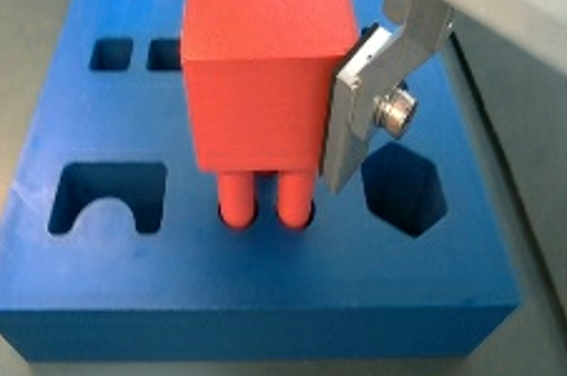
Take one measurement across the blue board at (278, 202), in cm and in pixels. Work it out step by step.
Physical span ≈ 23.6 cm
Edge pixels: (34, 124), (512, 277)
Span in pixels = √((512 - 34)² + (277 - 124)²) = 502 px
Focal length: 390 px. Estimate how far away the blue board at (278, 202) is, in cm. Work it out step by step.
Distance from the camera = focal length · physical span / span in pixels = 390 · 23.6 / 502 = 18.3 cm
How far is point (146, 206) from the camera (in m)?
0.21
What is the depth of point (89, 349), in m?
0.18
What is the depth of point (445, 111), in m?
0.22
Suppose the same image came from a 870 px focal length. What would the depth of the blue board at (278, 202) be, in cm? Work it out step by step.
Distance from the camera = focal length · physical span / span in pixels = 870 · 23.6 / 502 = 40.9 cm
